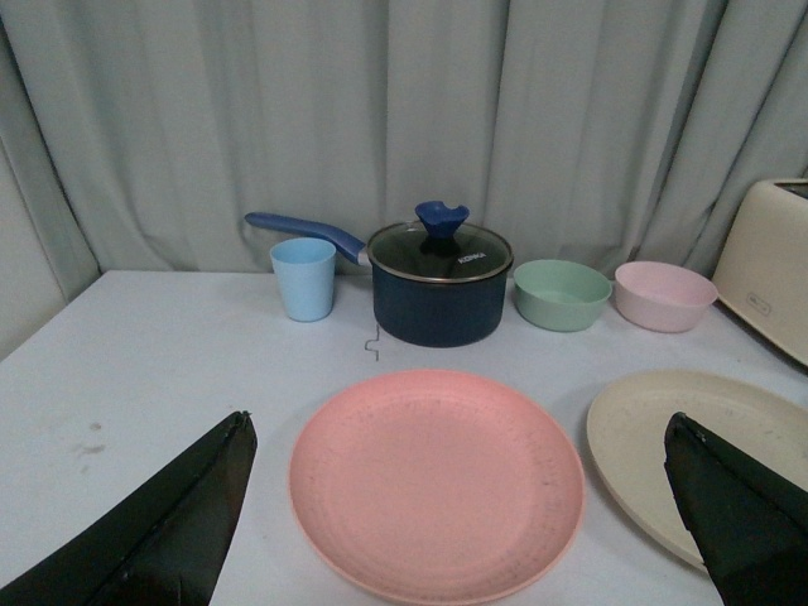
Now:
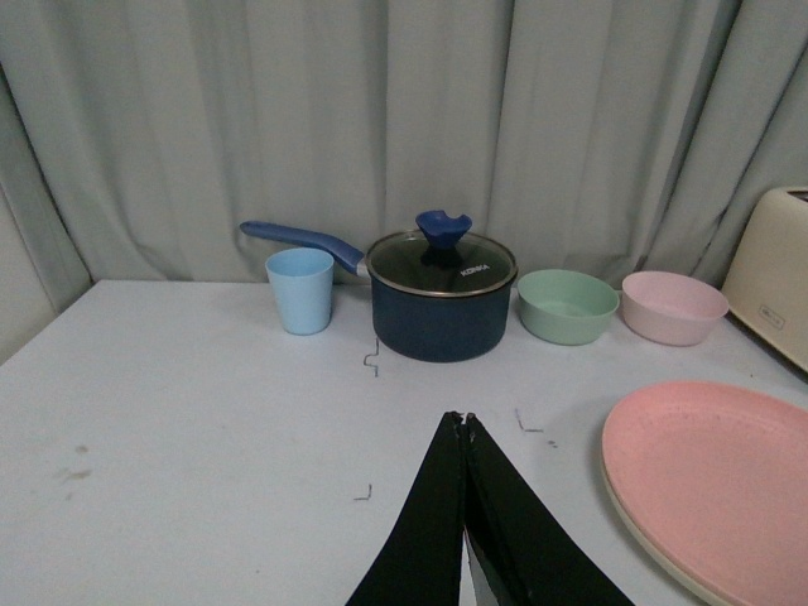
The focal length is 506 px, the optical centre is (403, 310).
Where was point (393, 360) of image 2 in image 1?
[393, 345]
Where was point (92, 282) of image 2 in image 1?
[100, 272]
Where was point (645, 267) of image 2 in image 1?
[638, 256]
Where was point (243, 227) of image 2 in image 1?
[247, 218]
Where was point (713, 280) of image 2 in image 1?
[704, 269]
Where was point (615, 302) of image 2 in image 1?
[608, 291]
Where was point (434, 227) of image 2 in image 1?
[433, 217]
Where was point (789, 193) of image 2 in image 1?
[776, 185]
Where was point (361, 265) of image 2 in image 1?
[362, 254]
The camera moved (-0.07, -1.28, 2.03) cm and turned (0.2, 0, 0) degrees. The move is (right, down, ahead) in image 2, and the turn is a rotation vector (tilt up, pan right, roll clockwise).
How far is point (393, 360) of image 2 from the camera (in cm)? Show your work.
In image 1: (393, 345)
Lens distortion: small
Corrected for the turn = (393, 345) rotated by (-0.2, 0, 0) degrees = (393, 347)
Disparity in y = 347 - 360 = -13 px
Pixels from centre = 347 - 310 = 37 px
Depth = (focal length × move down - pixels from centre × move ahead) / disparity = (506 × (-1.28) - 37 × 2.03) / (-13) = (-647.68 - 75.11) / (-13) = -722.79 / (-13) = 55.6 cm
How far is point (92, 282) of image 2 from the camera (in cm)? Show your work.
In image 1: (100, 272)
Lens distortion: small
Corrected for the turn = (100, 272) rotated by (-0.2, 0, 0) degrees = (100, 274)
Disparity in x = 100 - 92 = 8 px, too small to triangulate
Depth by eye ≈ 69.5 cm
